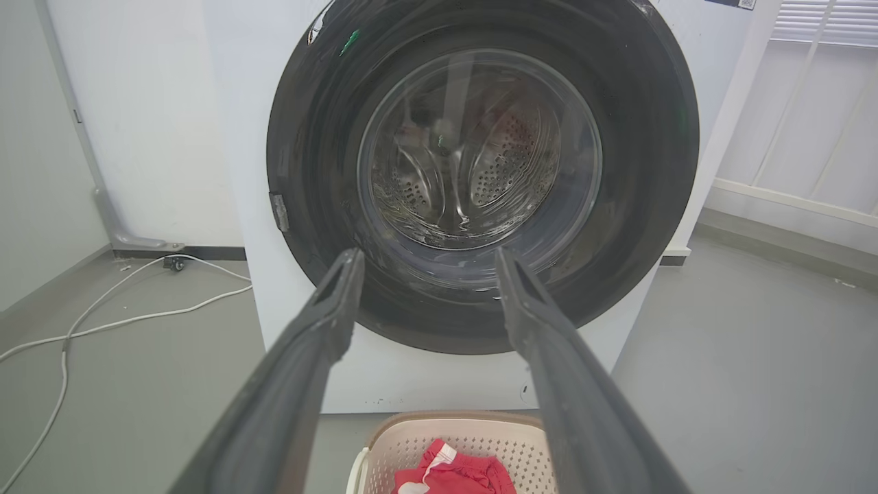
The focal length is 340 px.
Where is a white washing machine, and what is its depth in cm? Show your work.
Position in the image: (453, 129)
Edges: (237, 206), (685, 206)
Apparent span = 685 - 237 = 448 px
Physical span ~ 55.0 cm
Depth = focal length * physical span / apparent span = 340 * 55.0 / 448 = 41.7 cm
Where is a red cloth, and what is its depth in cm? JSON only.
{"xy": [449, 472], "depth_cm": 48.1}
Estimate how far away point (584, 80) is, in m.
0.36
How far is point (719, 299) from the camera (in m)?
1.07
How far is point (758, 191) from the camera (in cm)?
144.3
